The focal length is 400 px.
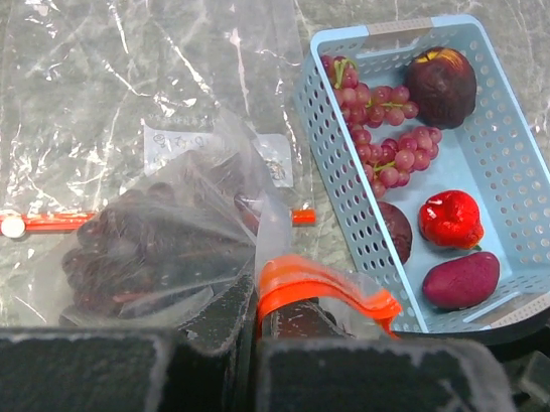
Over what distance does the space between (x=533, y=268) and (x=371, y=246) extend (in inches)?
8.36

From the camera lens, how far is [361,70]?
0.42 meters

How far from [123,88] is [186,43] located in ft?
0.26

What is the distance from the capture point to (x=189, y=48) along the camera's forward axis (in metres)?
0.40

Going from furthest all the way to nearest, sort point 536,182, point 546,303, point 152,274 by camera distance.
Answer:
point 536,182 > point 546,303 > point 152,274

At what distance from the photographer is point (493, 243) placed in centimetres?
44.6

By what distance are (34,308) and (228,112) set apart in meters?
0.24

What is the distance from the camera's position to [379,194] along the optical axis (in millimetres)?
388

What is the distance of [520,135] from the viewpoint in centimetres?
39.9

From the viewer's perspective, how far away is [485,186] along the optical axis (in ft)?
1.48

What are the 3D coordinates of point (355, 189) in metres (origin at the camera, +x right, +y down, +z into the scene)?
(0.070, -0.014, 0.344)

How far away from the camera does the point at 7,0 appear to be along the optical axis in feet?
1.17

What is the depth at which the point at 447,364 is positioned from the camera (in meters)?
0.03

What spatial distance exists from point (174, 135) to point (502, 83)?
0.34m

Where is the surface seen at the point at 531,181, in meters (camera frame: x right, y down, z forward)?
(0.267, -0.025, 0.401)

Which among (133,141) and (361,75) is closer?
(133,141)

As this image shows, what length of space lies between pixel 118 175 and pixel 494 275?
14.41 inches

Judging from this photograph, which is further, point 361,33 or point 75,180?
point 361,33

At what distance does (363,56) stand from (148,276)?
290 millimetres

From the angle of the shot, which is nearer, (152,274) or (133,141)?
(152,274)

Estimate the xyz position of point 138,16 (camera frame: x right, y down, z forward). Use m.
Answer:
(-0.133, -0.185, 0.391)

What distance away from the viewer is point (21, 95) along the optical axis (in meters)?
0.34

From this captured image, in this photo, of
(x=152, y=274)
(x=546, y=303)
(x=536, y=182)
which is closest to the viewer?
(x=152, y=274)
